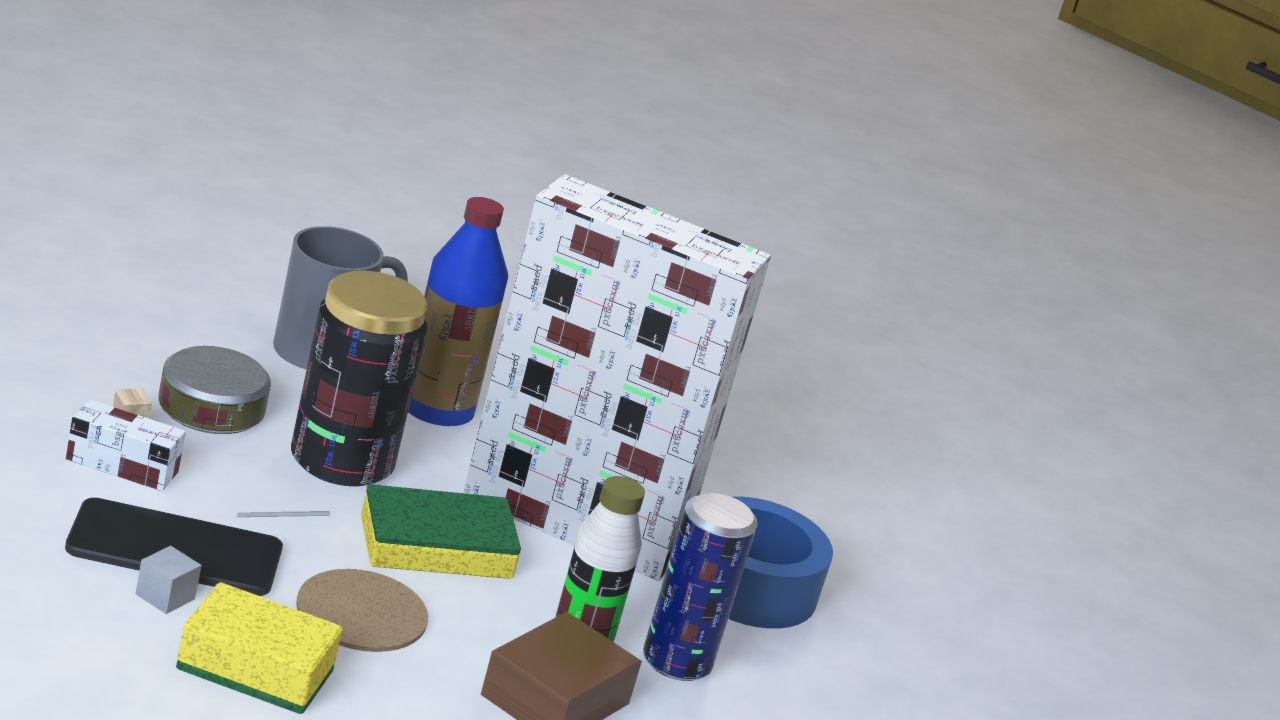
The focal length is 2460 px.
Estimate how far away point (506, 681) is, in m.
1.694
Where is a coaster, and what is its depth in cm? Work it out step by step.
Location: (365, 608)
Opposite edges: (298, 594), (426, 626)
Apparent size = √((426 − 298)² + (626 − 594)²) = 132 px
Real size ≈ 9.4 cm
Depth = focal length × real size / apparent size = 2460 × 9.4 / 132 = 175.2 cm
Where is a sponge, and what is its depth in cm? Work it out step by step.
Location: (440, 531)
Opposite edges: (363, 524), (518, 539)
Apparent size = √((518 − 363)² + (539 − 524)²) = 156 px
Real size ≈ 11.6 cm
Depth = focal length × real size / apparent size = 2460 × 11.6 / 156 = 182.9 cm
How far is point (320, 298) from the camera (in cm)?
201.7
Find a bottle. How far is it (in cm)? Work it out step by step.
Location: (605, 558)
Opposite edges: (586, 623), (627, 478)
Apparent size = √((627 − 586)² + (623 − 478)²) = 151 px
Real size ≈ 11.0 cm
Depth = focal length × real size / apparent size = 2460 × 11.0 / 151 = 179.2 cm
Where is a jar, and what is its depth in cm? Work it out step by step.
Location: (359, 378)
Opposite edges: (338, 484), (382, 273)
Apparent size = √((382 − 338)² + (484 − 273)²) = 216 px
Real size ≈ 16.6 cm
Depth = focal length × real size / apparent size = 2460 × 16.6 / 216 = 189.1 cm
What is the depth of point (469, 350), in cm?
199.1
